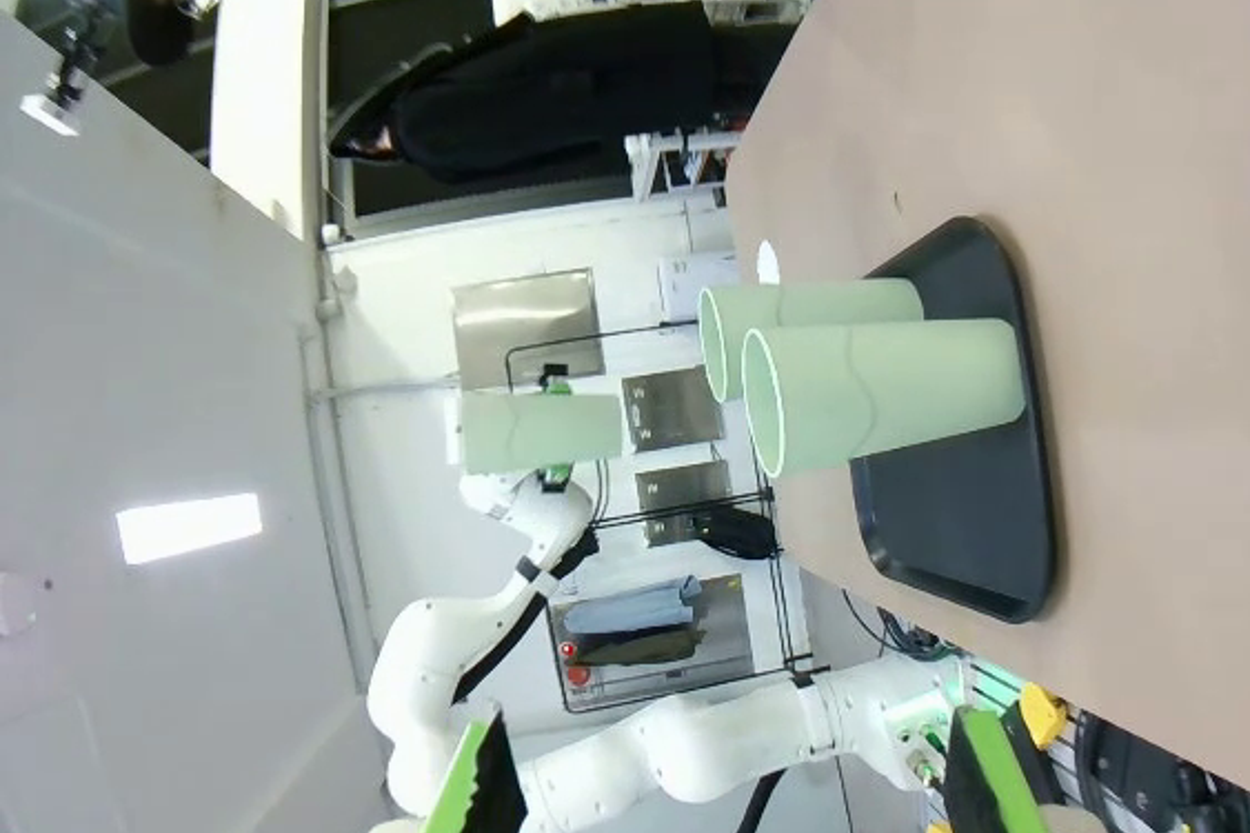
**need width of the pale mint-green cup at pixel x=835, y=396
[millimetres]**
The pale mint-green cup at pixel x=835, y=396: about 70 mm.

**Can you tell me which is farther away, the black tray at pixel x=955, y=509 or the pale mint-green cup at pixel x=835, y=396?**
The black tray, it's more distant.

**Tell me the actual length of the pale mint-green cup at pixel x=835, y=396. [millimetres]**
It comes to about 168 mm.

